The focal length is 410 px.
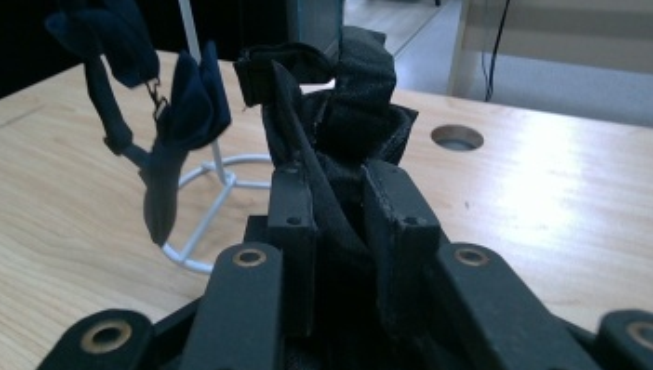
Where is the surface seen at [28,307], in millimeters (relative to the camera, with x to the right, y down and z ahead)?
(-193, 80, 251)

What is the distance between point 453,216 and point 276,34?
133.2 centimetres

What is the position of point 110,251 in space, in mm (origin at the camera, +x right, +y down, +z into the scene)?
(-158, 49, 288)

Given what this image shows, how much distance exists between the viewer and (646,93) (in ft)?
5.854

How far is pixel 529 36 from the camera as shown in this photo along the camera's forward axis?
4.289 ft

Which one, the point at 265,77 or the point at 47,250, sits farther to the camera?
the point at 47,250

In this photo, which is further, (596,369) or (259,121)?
(259,121)

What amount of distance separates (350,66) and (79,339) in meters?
0.097

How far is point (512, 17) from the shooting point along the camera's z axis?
4.235 ft

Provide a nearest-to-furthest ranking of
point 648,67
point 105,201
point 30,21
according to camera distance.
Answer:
point 105,201 → point 30,21 → point 648,67

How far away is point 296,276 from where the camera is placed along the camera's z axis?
78 mm

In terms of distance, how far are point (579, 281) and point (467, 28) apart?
1295 mm

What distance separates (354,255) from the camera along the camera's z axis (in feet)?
0.292

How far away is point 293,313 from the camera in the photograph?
0.080m

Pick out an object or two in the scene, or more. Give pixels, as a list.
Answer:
- black bow tie (348, 108)

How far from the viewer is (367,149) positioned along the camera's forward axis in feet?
0.421

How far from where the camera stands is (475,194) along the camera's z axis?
33.3 centimetres

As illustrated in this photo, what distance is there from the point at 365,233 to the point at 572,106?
6.385 ft
